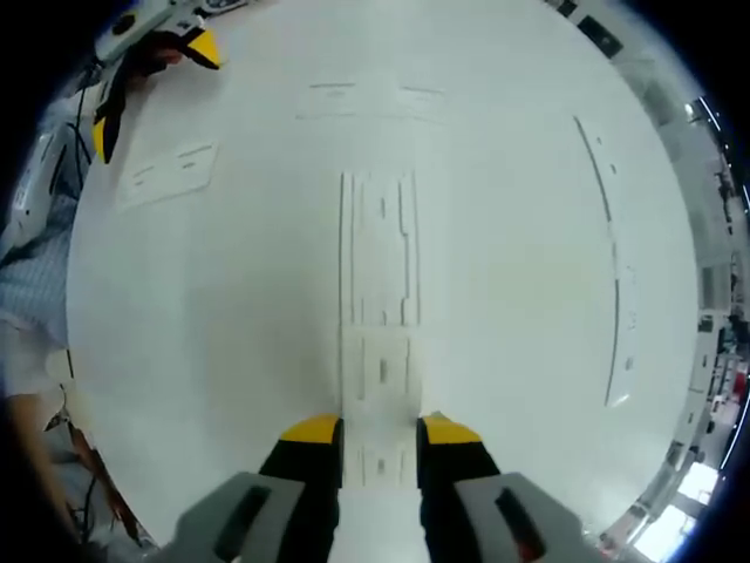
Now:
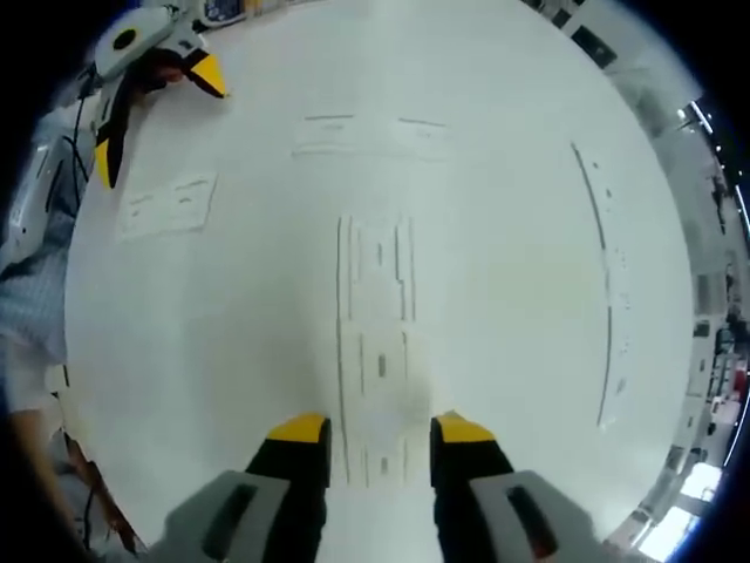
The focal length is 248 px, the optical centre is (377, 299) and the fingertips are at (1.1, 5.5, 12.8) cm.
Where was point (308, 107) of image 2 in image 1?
[310, 75]
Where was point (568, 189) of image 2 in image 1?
[570, 161]
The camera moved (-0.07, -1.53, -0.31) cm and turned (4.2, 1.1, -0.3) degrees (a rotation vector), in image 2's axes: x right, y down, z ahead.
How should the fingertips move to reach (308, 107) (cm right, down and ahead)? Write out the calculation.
Same point in image 1: (310, 75)
Lens distortion: too large to triangulate
Estimated depth ≈ 13.4 cm
Right of the camera ≈ -4.9 cm
Down from the camera ≈ -13.9 cm
From the fingertips = (right, down, depth) - fingertips = (-4.9, -13.9, 13.4) - (1.1, 5.5, 12.8) = (-6.0, -19.4, 0.6) cm
Between the fingers? no
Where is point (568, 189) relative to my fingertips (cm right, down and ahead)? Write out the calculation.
Same point in image 1: (570, 161)
Lens distortion: too large to triangulate
Estimated depth ≈ 15.4 cm
Right of the camera ≈ 17.0 cm
Down from the camera ≈ -9.7 cm
From the fingertips = (right, down, depth) - fingertips = (17.0, -9.7, 15.4) - (1.1, 5.5, 12.8) = (15.9, -15.2, 2.6) cm
Between the fingers? no
